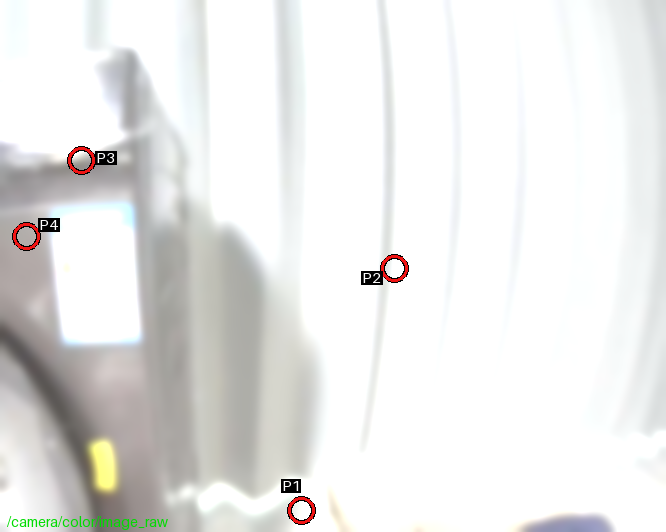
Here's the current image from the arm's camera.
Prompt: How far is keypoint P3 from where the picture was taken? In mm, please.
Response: 244mm.

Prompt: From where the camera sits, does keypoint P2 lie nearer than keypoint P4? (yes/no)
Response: No.

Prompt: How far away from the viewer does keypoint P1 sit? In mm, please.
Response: 855mm.

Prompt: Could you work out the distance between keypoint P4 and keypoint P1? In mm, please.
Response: 920mm.

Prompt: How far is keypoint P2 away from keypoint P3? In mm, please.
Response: 799mm.

